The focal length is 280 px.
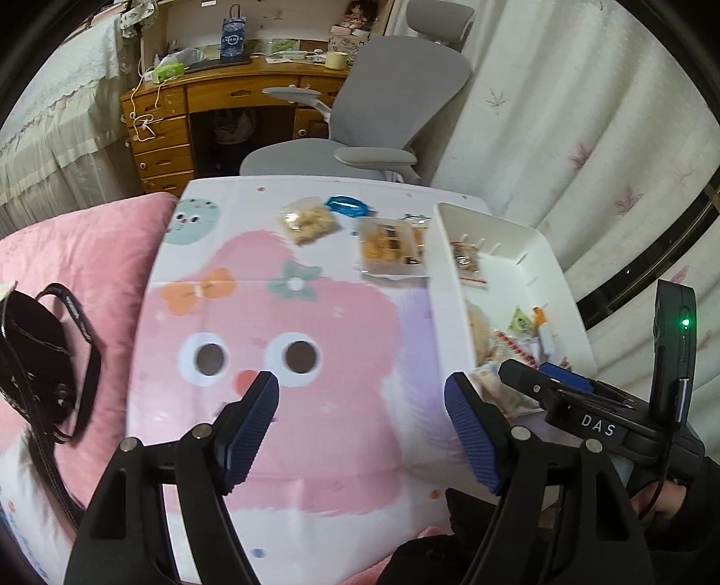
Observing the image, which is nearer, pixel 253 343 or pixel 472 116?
pixel 253 343

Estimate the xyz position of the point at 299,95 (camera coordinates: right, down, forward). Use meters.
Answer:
(-0.218, -0.768, 0.785)

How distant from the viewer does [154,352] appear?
0.914 ft

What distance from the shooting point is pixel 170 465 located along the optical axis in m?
0.061

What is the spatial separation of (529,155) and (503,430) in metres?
0.631

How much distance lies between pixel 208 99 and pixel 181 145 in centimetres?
26.2

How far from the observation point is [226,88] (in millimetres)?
779

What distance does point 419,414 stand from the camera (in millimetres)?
312

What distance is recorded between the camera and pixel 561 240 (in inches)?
15.37

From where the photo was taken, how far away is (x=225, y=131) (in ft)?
3.859

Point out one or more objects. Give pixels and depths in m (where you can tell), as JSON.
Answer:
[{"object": "blue wrapper", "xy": [347, 206], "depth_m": 0.448}, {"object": "cartoon table", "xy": [279, 342], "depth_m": 0.324}, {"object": "cake packet", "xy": [390, 246], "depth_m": 0.379}, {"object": "pink cushion", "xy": [77, 252]}, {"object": "black pouch", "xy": [41, 351]}, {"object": "white bin", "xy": [450, 279], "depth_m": 0.329}]

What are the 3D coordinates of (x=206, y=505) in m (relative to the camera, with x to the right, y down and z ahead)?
(-0.038, 0.050, 0.048)

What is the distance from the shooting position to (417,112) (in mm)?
631

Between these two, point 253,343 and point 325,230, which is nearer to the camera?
point 253,343

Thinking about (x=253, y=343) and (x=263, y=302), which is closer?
(x=253, y=343)

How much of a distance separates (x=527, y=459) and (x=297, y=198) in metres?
0.491

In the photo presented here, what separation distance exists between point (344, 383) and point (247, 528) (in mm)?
210

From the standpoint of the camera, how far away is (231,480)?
0.064 m
